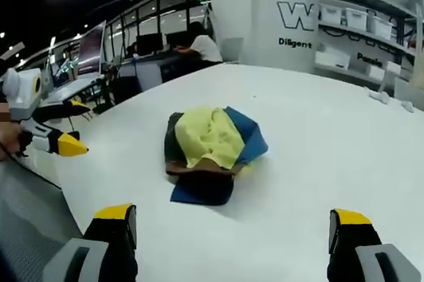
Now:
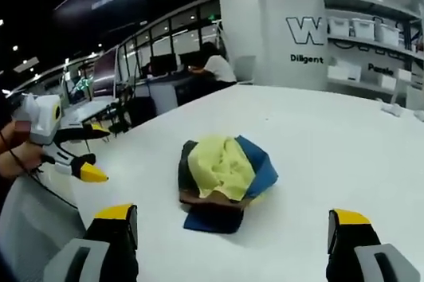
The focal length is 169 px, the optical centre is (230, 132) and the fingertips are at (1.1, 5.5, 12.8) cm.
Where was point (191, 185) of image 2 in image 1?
[179, 156]
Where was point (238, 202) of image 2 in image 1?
[229, 170]
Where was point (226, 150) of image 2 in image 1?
[214, 121]
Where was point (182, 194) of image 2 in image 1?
[169, 166]
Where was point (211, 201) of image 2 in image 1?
[201, 169]
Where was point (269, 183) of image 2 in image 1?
[259, 152]
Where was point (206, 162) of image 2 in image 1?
[194, 132]
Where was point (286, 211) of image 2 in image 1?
[277, 182]
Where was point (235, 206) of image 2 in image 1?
[226, 173]
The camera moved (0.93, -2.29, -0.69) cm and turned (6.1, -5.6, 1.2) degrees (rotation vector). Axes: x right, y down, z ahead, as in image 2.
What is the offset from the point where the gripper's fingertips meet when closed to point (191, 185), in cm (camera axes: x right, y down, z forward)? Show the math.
Match in image 1: (179, 156)
Lens distortion: too large to triangulate
Depth ≈ 28.3 cm
Right of the camera ≈ -6.8 cm
Down from the camera ≈ 9.3 cm
Offset = (right, down, depth) - fingertips = (-6.8, 9.3, 28.3) - (1.1, 5.5, 12.8) = (-7.9, 3.8, 15.5) cm
If I closed now, would that point be between the fingertips? no
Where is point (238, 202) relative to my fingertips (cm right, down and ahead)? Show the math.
Match in image 1: (229, 170)
Lens distortion: too large to triangulate
Depth ≈ 20.2 cm
Right of the camera ≈ 1.1 cm
Down from the camera ≈ 8.9 cm
Offset = (right, down, depth) - fingertips = (1.1, 8.9, 20.2) - (1.1, 5.5, 12.8) = (0.0, 3.4, 7.4) cm
If I closed now, would that point be between the fingertips? no
